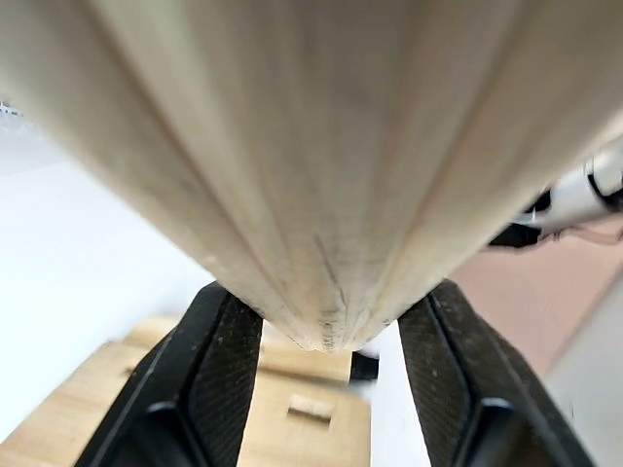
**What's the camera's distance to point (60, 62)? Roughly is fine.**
3 cm.

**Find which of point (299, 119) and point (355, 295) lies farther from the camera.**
Point (355, 295).

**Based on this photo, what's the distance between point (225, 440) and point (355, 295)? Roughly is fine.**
4 cm.

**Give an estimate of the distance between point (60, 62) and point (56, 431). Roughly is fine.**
26 cm.

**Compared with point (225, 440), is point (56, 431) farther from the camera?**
Yes.

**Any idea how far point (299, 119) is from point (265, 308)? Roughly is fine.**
5 cm.

